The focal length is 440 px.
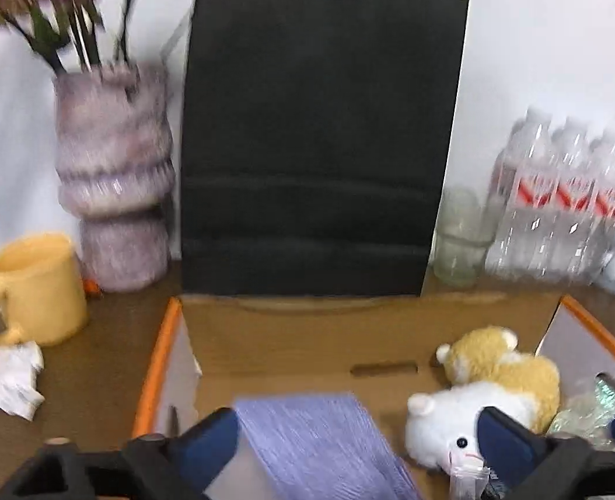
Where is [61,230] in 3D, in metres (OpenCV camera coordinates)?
(-0.344, -0.037, 0.541)

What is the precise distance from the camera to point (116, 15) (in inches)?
17.21

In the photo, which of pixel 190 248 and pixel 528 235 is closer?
pixel 190 248

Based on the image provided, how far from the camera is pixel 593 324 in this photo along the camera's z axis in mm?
301

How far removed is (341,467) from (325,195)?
0.273 m

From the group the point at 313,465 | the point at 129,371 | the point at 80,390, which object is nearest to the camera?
the point at 313,465

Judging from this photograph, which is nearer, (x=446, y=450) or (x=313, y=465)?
(x=313, y=465)

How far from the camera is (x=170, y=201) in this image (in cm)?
49.8

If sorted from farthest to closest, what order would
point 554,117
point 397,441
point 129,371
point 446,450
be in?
point 554,117 → point 129,371 → point 397,441 → point 446,450

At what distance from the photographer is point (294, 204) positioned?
0.423m

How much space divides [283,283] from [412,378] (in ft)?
0.555

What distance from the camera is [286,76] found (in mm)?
380

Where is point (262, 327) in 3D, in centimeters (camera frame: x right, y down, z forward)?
(-3.4, 5.8, 32.3)

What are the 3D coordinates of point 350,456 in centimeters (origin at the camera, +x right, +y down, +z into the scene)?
(2.1, 10.8, 21.1)

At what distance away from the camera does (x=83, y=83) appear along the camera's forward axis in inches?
13.89

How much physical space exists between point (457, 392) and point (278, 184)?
252 mm

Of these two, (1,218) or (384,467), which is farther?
(1,218)

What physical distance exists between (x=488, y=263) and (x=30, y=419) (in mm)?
542

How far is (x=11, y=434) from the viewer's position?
0.256 meters

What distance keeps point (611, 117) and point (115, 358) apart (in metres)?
0.680

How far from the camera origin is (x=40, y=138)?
1.621ft

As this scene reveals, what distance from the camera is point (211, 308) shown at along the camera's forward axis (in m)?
0.312

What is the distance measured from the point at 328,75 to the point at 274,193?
12.3 cm
